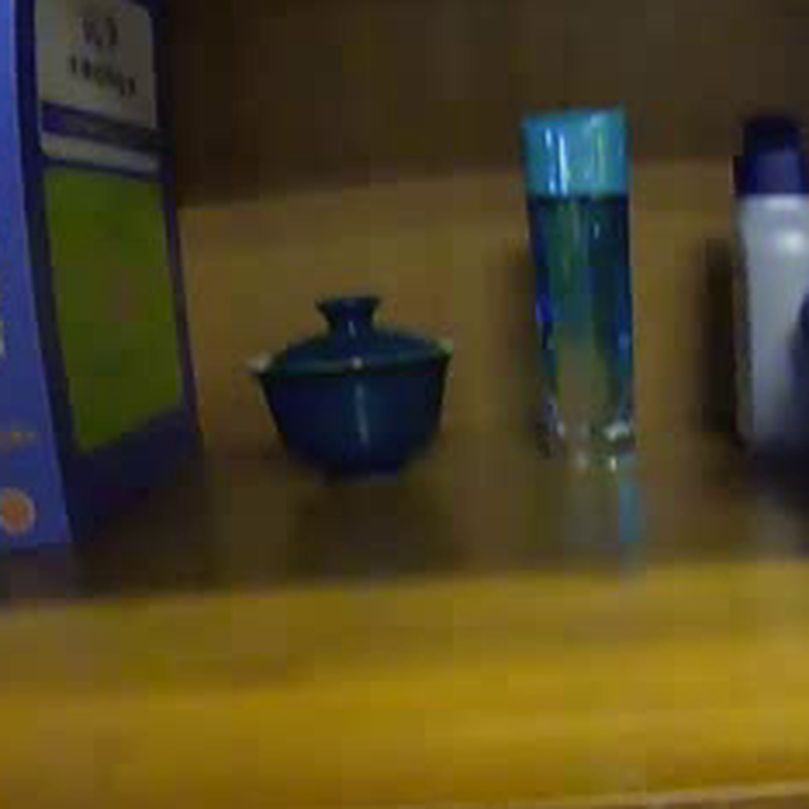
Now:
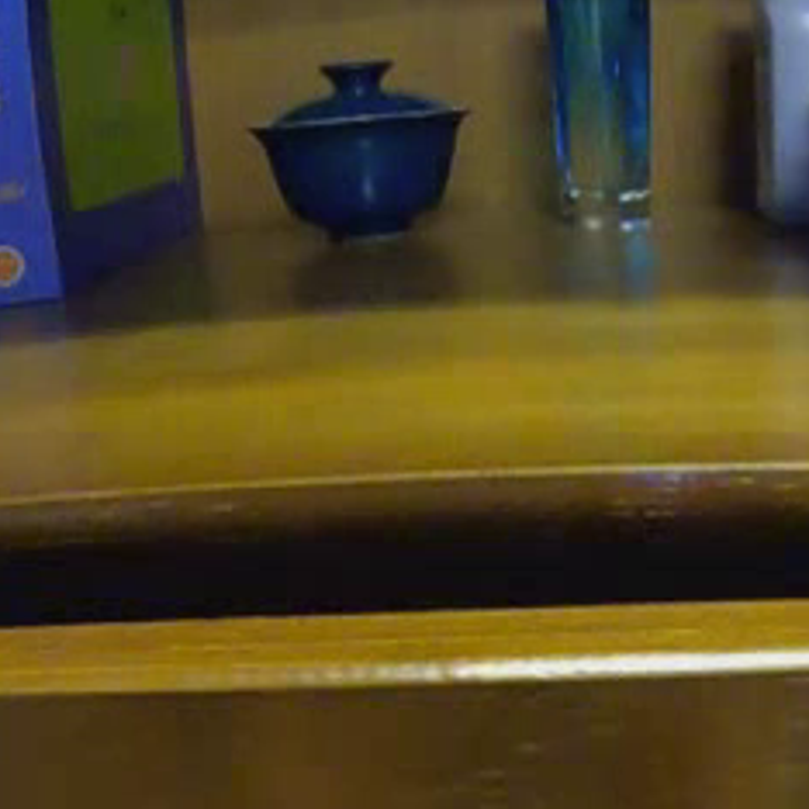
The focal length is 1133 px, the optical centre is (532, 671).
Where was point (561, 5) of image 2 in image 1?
[545, 233]
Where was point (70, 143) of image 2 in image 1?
[74, 383]
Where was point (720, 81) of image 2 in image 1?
[700, 296]
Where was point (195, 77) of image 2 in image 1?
[192, 296]
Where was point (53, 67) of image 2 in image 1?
[55, 302]
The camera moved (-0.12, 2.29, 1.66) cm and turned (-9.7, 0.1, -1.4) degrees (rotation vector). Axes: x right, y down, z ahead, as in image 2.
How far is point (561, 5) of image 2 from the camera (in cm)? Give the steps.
In image 1: (545, 233)
Lens distortion: too large to triangulate
Estimated depth ≈ 32.5 cm
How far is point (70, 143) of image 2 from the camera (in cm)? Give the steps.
In image 1: (74, 383)
Lens distortion: too large to triangulate
Estimated depth ≈ 31.6 cm
